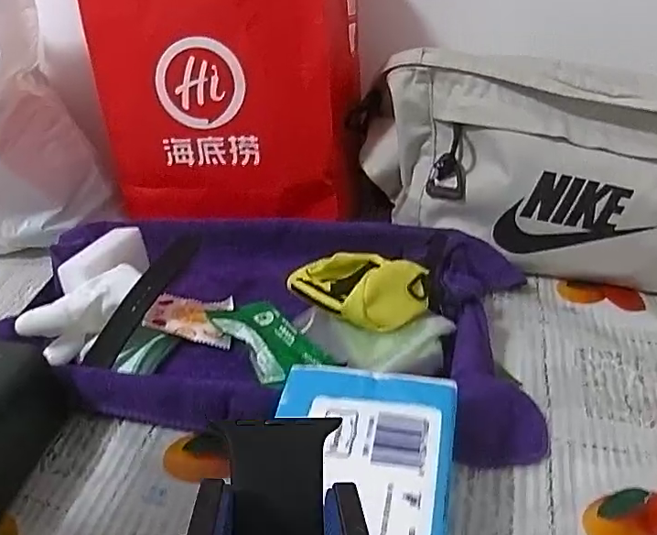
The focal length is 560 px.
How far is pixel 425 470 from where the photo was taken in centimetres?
23.4

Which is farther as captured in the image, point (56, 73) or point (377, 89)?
point (56, 73)

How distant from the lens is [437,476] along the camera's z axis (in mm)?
231

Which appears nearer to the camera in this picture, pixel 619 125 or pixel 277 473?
pixel 277 473

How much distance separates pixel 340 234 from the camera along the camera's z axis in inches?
18.93

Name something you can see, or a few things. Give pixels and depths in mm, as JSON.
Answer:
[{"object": "black watch strap", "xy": [278, 510], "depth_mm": 111}]

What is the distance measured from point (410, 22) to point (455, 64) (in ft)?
0.42

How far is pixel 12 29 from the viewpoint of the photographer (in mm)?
434

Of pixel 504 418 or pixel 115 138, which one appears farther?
pixel 115 138

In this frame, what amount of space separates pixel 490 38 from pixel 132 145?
1.210 feet

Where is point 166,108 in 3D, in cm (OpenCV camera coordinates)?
(-14.3, -14.8, 48.7)

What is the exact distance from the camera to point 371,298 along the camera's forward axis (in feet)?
1.15

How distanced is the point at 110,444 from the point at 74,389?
43mm

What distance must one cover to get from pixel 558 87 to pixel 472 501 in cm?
32.7

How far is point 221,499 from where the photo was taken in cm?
10.3

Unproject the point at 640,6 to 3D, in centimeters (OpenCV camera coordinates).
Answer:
(31.9, -27.5, 46.8)

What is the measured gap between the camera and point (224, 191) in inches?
20.42

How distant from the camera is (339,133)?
1.595ft
